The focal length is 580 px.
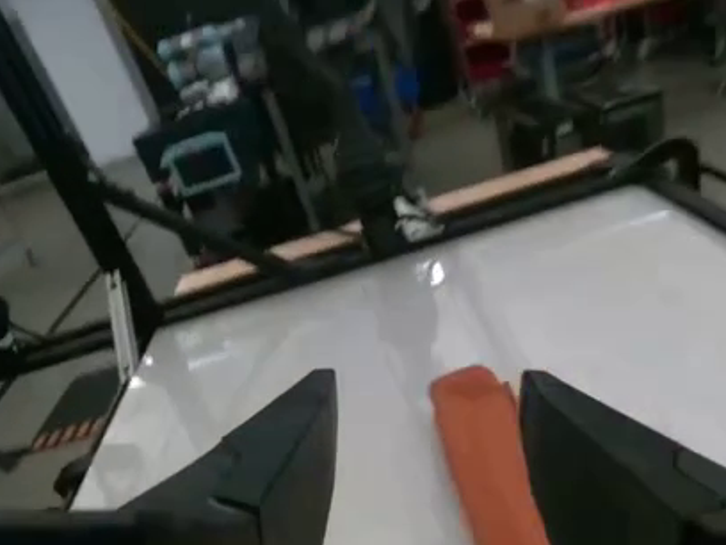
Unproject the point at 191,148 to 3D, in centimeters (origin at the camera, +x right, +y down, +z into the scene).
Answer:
(-76.4, -54.9, 261.1)

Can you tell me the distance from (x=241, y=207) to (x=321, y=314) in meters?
2.198

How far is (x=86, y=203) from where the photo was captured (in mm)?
752

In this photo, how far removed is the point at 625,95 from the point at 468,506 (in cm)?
242.8

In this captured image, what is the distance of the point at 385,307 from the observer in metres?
0.717

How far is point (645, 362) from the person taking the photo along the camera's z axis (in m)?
0.500

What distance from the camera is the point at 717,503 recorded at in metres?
0.059

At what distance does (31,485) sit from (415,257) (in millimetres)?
1733

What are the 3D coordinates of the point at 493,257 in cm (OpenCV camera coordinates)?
(17.2, -1.9, 75.8)

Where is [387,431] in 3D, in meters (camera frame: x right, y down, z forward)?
(0.022, 0.143, 0.516)

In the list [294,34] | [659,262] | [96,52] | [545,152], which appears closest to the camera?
[294,34]

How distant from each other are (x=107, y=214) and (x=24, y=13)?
14.916 feet

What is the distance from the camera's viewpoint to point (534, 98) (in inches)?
112.77

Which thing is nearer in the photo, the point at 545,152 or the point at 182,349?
the point at 182,349

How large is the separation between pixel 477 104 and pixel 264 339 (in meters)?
3.783

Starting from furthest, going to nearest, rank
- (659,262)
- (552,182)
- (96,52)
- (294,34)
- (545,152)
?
1. (96,52)
2. (545,152)
3. (552,182)
4. (659,262)
5. (294,34)

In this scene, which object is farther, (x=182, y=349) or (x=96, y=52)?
(x=96, y=52)

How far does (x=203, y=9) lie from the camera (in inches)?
121.38

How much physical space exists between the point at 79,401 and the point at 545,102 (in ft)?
7.831

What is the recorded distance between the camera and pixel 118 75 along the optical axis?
4.490 metres

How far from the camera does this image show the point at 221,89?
264.6 cm

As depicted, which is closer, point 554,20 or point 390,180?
point 390,180

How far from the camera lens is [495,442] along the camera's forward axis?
432 mm
